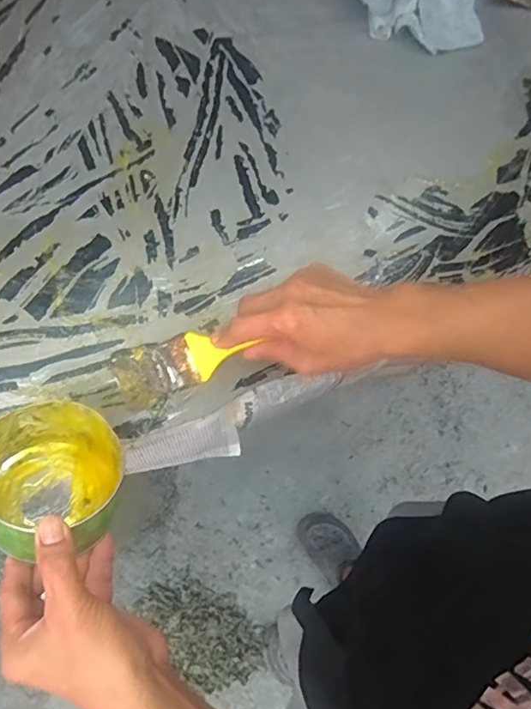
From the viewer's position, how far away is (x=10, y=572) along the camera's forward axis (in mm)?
347

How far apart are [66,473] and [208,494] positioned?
0.999m

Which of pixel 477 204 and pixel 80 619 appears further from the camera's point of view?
pixel 477 204

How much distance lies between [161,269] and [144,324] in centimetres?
5.9

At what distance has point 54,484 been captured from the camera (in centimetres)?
39.9

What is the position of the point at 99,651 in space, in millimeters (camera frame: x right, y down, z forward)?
(-100, 179, 301)

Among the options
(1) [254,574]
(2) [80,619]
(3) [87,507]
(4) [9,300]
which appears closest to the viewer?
(2) [80,619]

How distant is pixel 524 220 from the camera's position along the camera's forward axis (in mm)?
620

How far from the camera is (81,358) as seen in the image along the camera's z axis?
49.2cm

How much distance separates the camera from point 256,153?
0.583 meters

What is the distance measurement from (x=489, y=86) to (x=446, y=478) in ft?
3.351

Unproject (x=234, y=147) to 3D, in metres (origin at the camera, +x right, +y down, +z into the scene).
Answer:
(-0.035, -0.224, 0.583)

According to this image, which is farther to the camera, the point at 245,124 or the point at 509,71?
the point at 509,71

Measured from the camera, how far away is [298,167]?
57.8 cm

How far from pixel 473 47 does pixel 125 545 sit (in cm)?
124.2

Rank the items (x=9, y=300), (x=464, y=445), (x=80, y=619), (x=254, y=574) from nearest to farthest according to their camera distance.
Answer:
(x=80, y=619) → (x=9, y=300) → (x=254, y=574) → (x=464, y=445)

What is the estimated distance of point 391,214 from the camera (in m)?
0.575

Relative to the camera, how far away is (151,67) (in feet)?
2.061

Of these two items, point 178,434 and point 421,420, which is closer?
point 178,434

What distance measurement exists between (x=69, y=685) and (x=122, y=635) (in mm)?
40

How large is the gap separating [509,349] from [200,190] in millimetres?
340

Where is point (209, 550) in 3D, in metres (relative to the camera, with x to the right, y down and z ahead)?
(-0.144, 0.503, 1.312)

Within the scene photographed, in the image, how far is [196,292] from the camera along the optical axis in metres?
0.519
